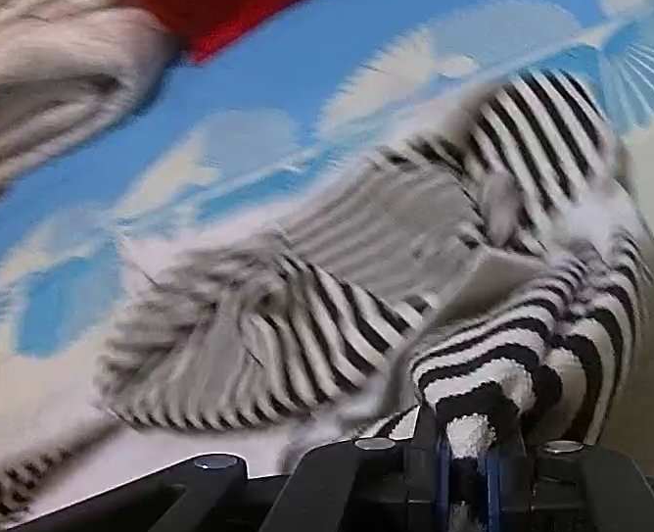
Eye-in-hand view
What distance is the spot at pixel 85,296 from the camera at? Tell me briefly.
Estimated at 79.2 centimeters.
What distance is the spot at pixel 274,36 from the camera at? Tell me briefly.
Estimated at 99.9 centimeters.
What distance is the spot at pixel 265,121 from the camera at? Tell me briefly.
Estimated at 82.5 centimeters.
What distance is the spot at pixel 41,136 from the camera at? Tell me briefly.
Estimated at 121.1 centimeters.
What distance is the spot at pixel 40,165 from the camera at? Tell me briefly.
Estimated at 123.5 centimeters.
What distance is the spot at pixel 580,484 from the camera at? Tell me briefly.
Estimated at 8.8 centimeters.
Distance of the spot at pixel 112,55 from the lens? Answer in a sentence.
The camera is 106.2 centimeters from the spot at pixel 112,55.
